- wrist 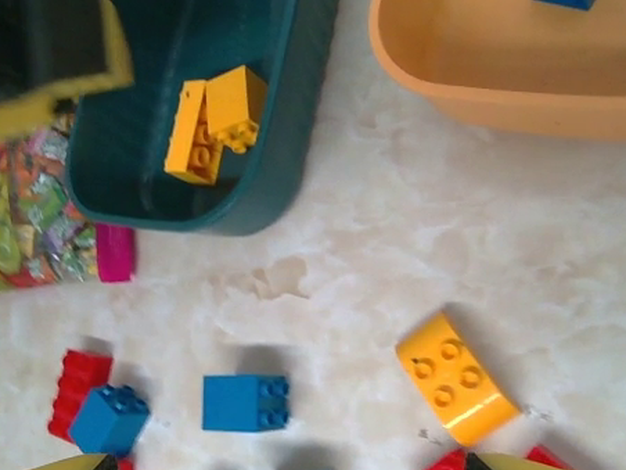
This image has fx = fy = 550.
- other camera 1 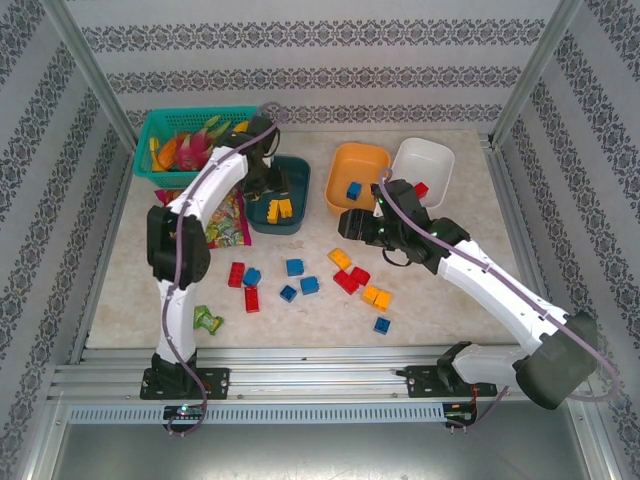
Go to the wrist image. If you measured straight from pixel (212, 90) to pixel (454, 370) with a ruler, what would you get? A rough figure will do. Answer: I get 0.23 meters.
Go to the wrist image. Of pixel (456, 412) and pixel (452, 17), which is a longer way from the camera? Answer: It would be pixel (452, 17).
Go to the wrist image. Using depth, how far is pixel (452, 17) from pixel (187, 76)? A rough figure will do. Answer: Just about 0.20 meters.
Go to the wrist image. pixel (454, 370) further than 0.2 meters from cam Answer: yes
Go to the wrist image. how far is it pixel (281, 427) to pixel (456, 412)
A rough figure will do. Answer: About 0.11 meters apart.
